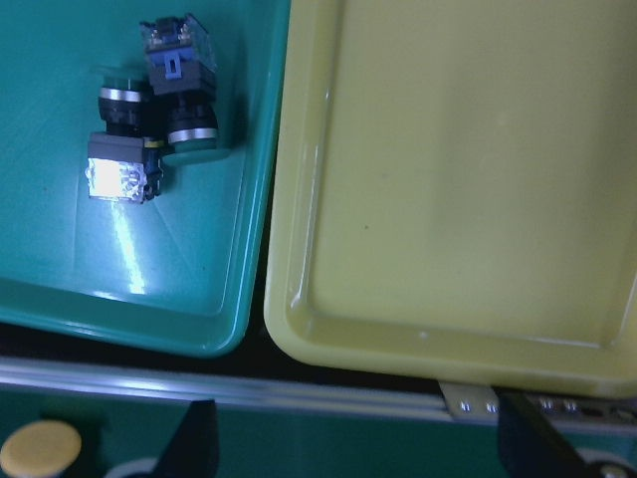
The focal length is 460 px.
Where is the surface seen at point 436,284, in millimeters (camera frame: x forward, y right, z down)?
(308, 77, 30)

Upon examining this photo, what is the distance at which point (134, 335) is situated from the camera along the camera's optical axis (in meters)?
0.302

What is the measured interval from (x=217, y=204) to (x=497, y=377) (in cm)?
21.0

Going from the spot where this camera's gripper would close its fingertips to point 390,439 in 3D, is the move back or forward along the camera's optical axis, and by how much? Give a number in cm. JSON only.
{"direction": "forward", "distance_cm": 9.9}

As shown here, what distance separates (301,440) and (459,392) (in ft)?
0.330

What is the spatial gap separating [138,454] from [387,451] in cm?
14.3

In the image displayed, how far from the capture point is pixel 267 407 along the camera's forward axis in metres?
0.259

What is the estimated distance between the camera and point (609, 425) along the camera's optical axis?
25.9 cm

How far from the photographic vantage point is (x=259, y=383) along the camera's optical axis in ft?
0.923

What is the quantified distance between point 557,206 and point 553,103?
2.51 inches

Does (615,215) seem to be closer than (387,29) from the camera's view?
No

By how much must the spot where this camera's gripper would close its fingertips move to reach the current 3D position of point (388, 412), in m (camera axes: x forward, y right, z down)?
(0.101, 0.027, 0.040)

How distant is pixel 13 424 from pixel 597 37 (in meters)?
0.407

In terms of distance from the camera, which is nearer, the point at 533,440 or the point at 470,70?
the point at 533,440

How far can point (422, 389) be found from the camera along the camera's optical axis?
0.979 ft

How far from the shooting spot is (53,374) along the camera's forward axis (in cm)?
27.5

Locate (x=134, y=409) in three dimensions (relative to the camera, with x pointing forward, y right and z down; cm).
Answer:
(25.9, -10.4, 9.6)

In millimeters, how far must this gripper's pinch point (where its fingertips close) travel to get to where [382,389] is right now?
152

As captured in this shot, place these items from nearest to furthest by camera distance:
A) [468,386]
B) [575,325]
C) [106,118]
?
[106,118] < [468,386] < [575,325]

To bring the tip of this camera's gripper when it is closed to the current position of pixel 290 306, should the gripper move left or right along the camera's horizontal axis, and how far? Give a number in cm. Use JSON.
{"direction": "left", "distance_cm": 3.1}

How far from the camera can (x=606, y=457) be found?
0.855 ft

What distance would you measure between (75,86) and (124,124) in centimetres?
5.6

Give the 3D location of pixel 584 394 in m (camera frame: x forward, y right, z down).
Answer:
(0.292, 0.167, 0.099)

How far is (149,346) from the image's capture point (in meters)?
0.302

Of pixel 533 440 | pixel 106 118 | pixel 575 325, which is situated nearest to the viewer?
pixel 533 440

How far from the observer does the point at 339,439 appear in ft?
0.851
